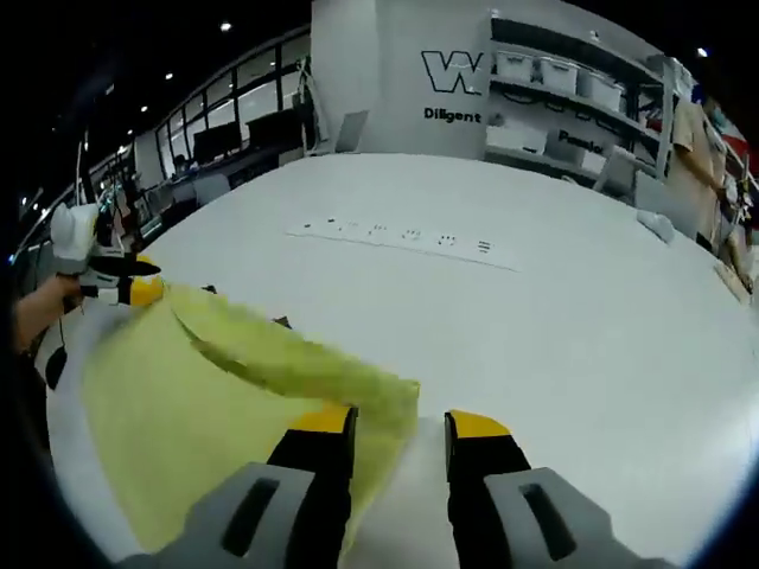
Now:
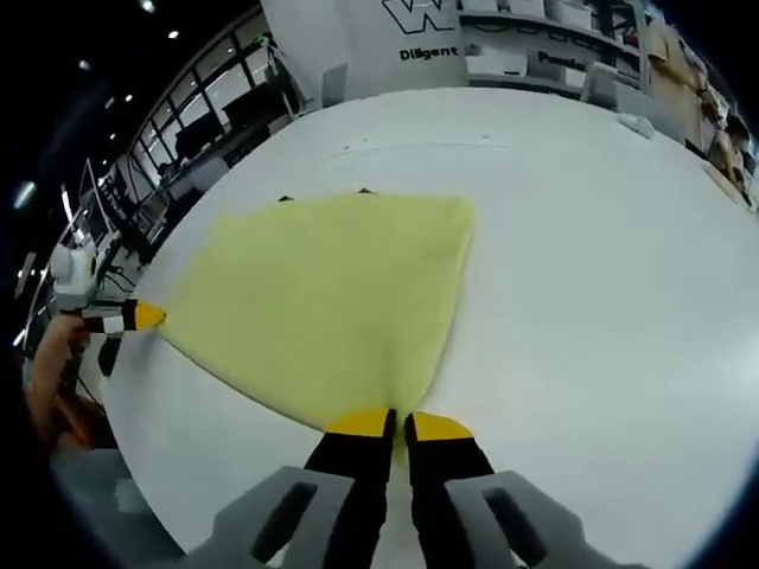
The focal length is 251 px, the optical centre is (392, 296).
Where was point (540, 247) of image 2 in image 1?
hidden
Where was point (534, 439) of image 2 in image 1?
out of view
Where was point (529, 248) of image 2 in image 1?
hidden
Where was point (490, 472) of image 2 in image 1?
on the gripper
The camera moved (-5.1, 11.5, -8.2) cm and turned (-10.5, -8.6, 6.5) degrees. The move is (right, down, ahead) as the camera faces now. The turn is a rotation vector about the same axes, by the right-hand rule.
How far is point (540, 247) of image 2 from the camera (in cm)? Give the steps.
In image 1: hidden, so can't triangulate
Depth by eye ≈ 18.1 cm
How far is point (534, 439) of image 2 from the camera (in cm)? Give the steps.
In image 1: out of view, so can't triangulate
Depth by eye ≈ 10.2 cm
